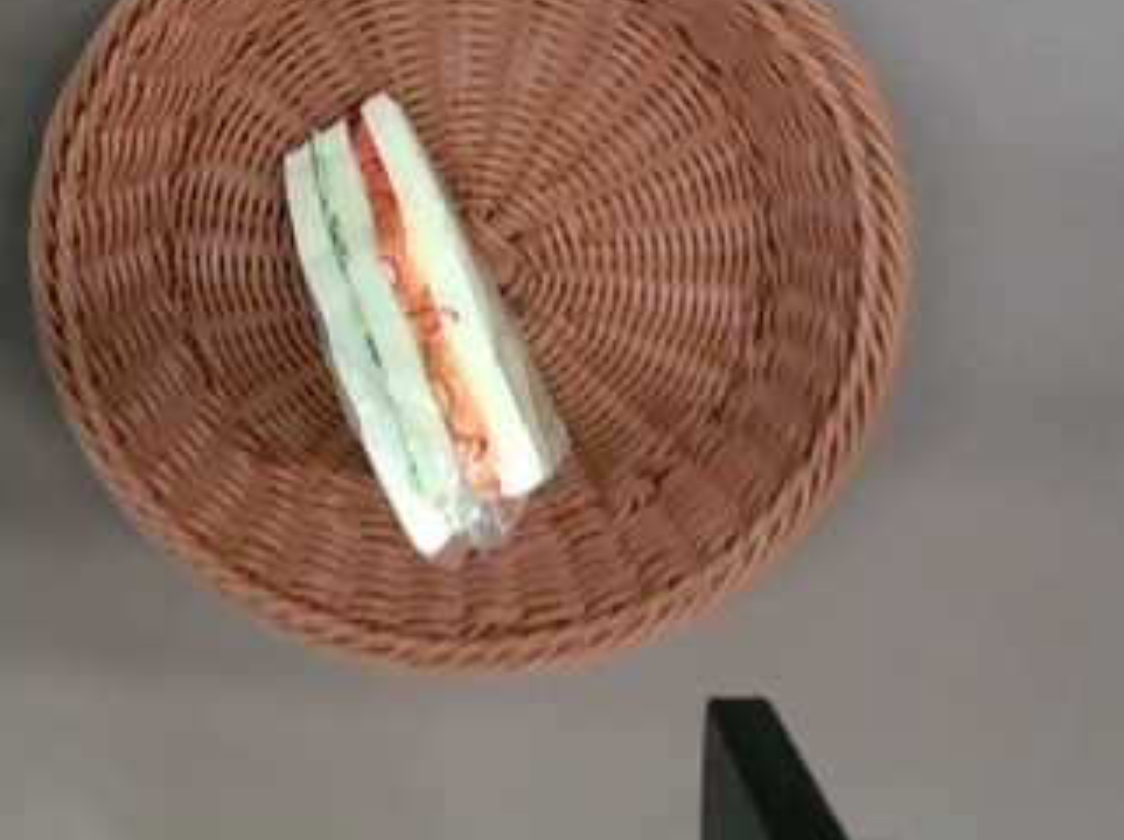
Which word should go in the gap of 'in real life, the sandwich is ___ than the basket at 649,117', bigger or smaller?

Smaller

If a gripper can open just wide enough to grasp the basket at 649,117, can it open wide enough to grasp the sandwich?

Yes

